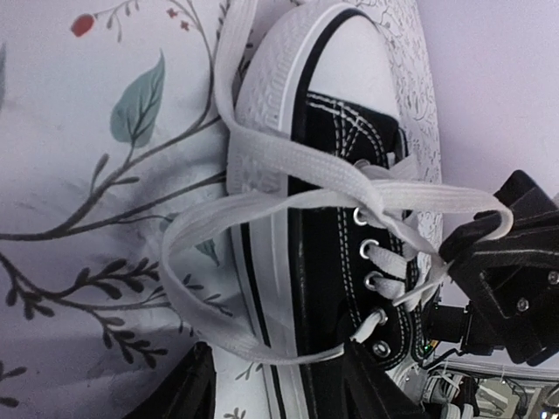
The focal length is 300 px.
- Please estimate how far the shoe at (319, 207) lies ahead of the gripper tips along its pointing axis. Roughly is fine.
- 2 cm or so.
- to point at the shoe at (319, 207) how must the gripper move in left right and up down
Roughly is fine.
- The move is 1 cm to the right and 5 cm up.
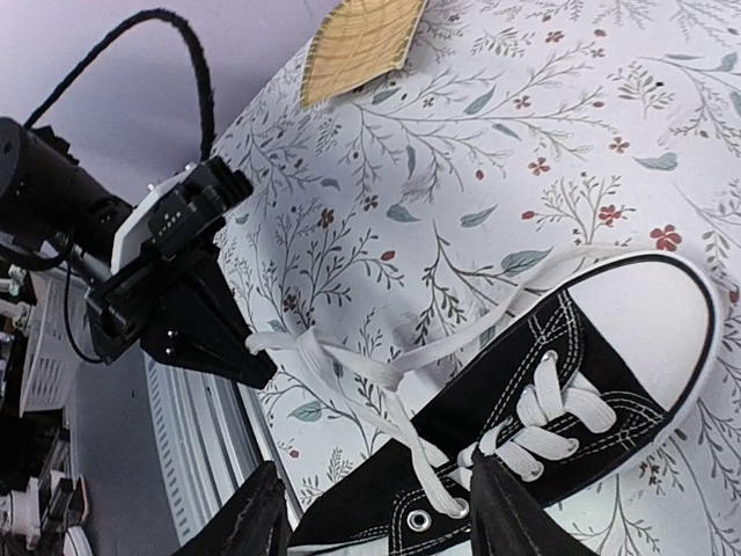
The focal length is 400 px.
- Please estimate how far the shoe at (593, 377) lies ahead of the gripper tips along its pointing axis. Roughly is fine.
- 4 cm or so.
- to point at the white rubber toe cap at (646, 306) how must the gripper move in left right and up down
Roughly is fine.
- The move is 11 cm to the right and 2 cm up.
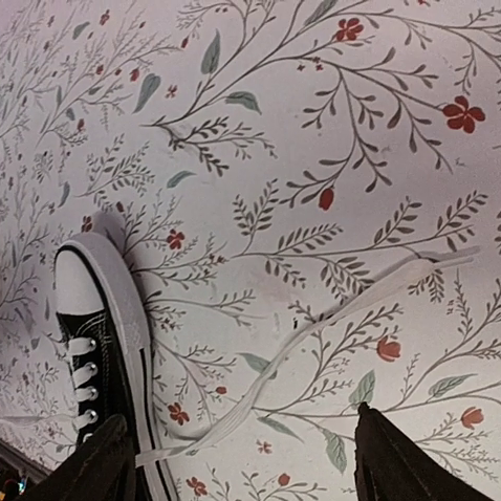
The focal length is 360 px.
- Please estimate how far the shoe at (102, 317) lies ahead of the gripper tips along its pointing axis. Roughly is fine.
- 11 cm or so.
